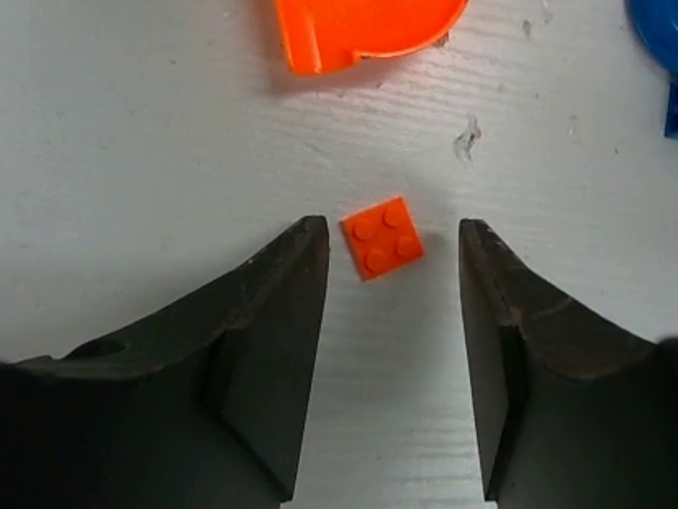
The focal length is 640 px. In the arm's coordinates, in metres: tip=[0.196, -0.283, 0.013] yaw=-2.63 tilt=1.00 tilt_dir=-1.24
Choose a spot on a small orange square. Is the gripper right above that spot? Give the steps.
Small orange square: pixel (384, 243)
Where the gripper would land: (395, 232)
Gap right in the image ≈ -0.003 m
Gap up in the image ≈ -0.003 m
Image right, in the arm's axes = (cos(yaw), sin(yaw)) = (cos(-2.63), sin(-2.63)) = (-0.872, -0.490)
Image up, in the arm's axes = (-sin(yaw), cos(yaw)) = (0.490, -0.872)
Move = gap right × image right + gap up × image up = -0.003 × (-0.872, -0.490) + (-0.003) × (0.490, -0.872) = (0.001, 0.004) m
Target = tip + move = (0.196, -0.283) + (0.001, 0.004) = (0.197, -0.279) m
Distance to move = √(0.001² + 0.004²) = 0.004 m
Lined up (within 0.02 m)? 0.004 < 0.02, so yes
